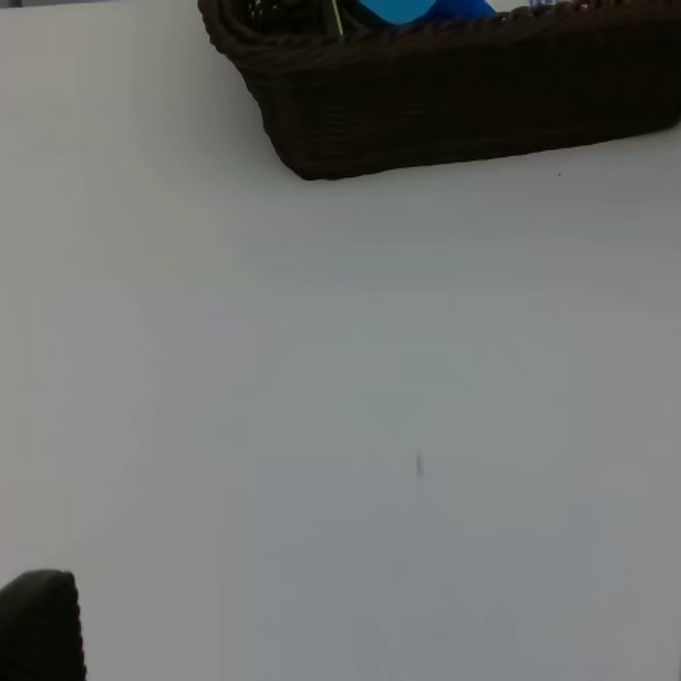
**Question:** Tell me how to nudge the arm so it's aiming right at the basket located at (472, 101). Reply in plain English.
**Answer:** 5.9 cm to the right and 1.4 cm up, roughly.

**Question:** Where along the depth axis is the basket located at (472, 101), counting from the camera? Reply in plain English.
**Answer:** It's about 49.5 cm away.

